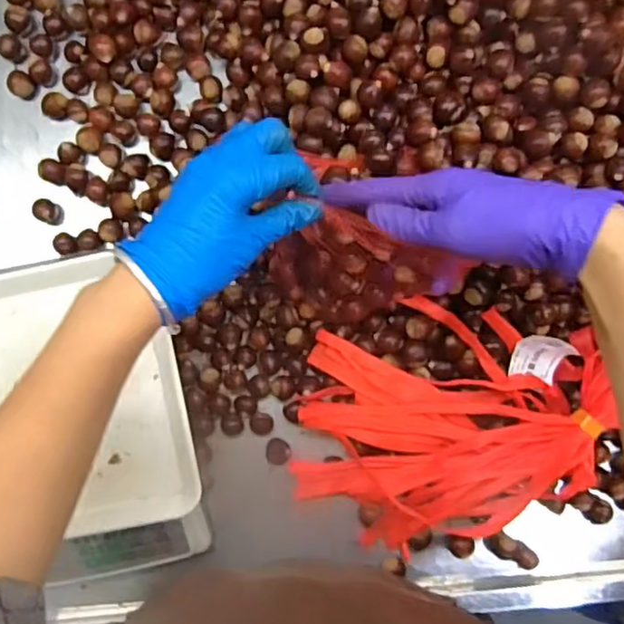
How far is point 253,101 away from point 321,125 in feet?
0.304

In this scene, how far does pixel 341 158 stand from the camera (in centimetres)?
54.6

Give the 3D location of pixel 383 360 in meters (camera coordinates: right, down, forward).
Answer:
(0.059, 0.042, 0.536)

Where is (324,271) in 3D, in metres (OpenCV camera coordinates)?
(0.008, -0.031, 0.503)

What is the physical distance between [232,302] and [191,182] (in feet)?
0.645

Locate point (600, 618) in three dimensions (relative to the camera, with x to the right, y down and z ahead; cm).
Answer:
(33.1, 35.6, 72.7)

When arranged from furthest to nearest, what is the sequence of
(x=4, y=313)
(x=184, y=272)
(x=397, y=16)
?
1. (x=397, y=16)
2. (x=4, y=313)
3. (x=184, y=272)

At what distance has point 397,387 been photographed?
20.79 inches

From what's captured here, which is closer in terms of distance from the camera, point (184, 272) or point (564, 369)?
point (184, 272)

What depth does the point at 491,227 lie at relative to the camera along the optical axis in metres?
0.385

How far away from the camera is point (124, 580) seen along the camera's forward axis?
576mm

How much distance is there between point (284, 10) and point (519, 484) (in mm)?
445

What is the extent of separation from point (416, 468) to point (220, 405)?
0.592ft

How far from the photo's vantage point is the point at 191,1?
0.573 meters

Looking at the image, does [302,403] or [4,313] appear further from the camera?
[302,403]

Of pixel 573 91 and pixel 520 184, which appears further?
pixel 573 91

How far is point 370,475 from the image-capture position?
0.535m

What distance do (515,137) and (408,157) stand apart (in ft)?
0.314

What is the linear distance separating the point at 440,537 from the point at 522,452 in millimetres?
121

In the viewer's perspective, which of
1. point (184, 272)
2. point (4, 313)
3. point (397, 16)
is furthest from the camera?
point (397, 16)

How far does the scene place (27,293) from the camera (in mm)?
488

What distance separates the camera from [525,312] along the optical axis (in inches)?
21.25

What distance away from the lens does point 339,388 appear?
21.85 inches
